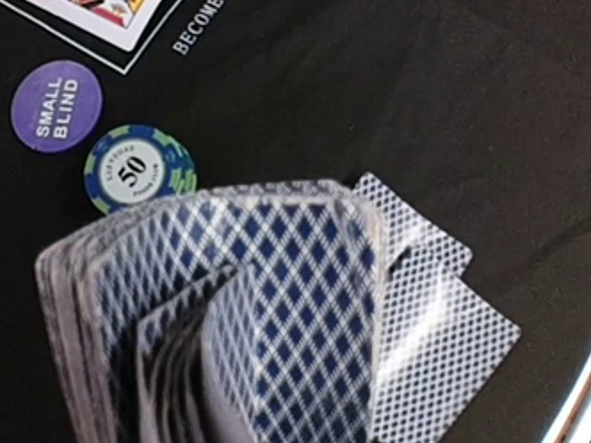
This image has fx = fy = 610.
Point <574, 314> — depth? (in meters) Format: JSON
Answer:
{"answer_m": 0.253}
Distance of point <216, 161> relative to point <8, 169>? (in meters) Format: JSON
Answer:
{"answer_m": 0.100}
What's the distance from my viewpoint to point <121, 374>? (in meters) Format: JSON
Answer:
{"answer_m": 0.066}
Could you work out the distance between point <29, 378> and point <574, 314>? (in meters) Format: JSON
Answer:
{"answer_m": 0.243}
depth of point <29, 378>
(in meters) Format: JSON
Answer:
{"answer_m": 0.245}
